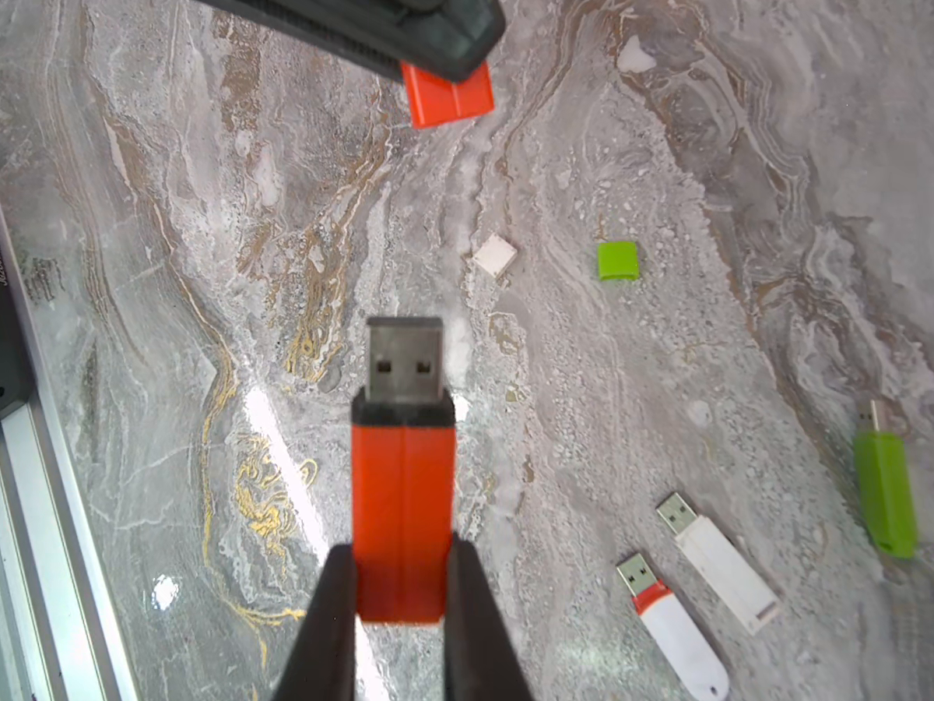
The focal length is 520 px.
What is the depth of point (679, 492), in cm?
23.7
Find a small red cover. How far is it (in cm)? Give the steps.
Pixel: (450, 99)
Endpoints: (407, 97), (491, 84)
Apparent span = sqrt((491 - 407)^2 + (97 - 84)^2) = 85 px
True span ≈ 1.7 cm
Distance from the camera = focal length * true span / apparent span = 520 * 1.7 / 85 = 10.4 cm
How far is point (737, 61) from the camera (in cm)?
27.4
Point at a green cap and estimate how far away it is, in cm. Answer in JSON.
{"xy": [616, 262], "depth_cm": 25.8}
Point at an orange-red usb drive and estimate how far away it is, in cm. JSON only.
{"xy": [404, 499], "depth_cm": 7.9}
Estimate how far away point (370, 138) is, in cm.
31.3
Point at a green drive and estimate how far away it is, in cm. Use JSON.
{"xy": [884, 491], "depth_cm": 20.6}
